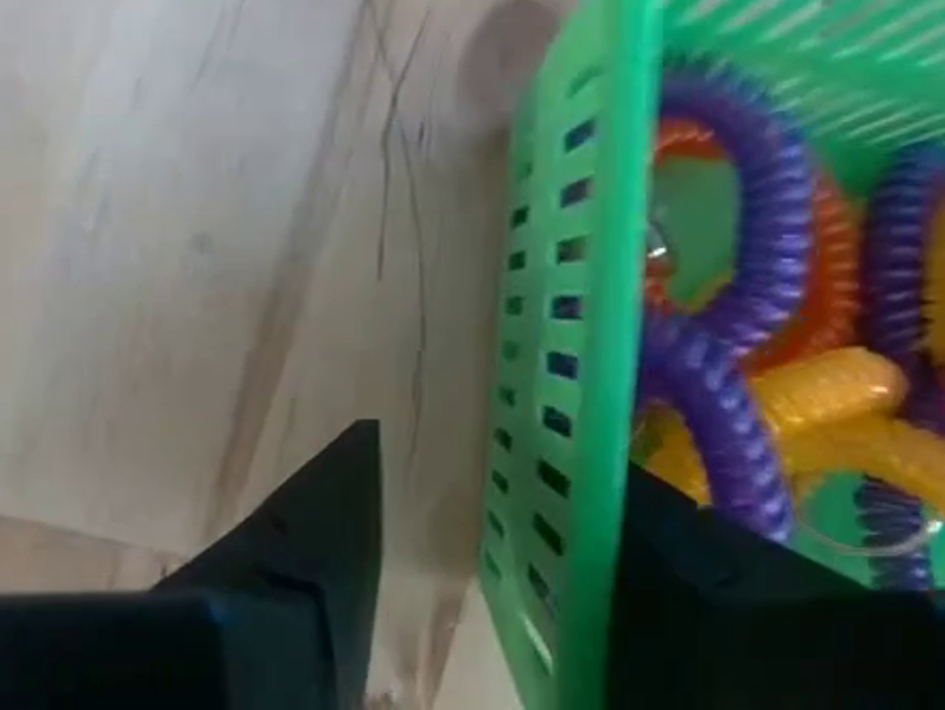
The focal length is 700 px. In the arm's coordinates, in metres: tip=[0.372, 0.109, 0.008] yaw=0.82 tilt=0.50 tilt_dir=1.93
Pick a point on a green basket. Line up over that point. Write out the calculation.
Green basket: at (899, 35)
Spot straight below the gripper: (440, 436)
Error right in the picture ≈ 0.061 m
Error up in the picture ≈ 0.062 m
Picture right, in the arm's axes = (cos(yaw), sin(yaw)) = (cos(0.82), sin(0.82)) = (0.682, 0.731)
Picture up, in the arm's axes = (-sin(yaw), cos(yaw)) = (-0.731, 0.682)
Move = error right * picture right + error up * picture up = 0.061 * (0.682, 0.731) + 0.062 * (-0.731, 0.682) = (-0.004, 0.087) m
New position = tip + move = (0.372, 0.109) + (-0.004, 0.087) = (0.368, 0.196) m
Distance to move = sqrt((-0.004)^2 + 0.087^2) = 0.087 m
Lined up already (within 0.02 m)? 0.087 >= 0.02, so no
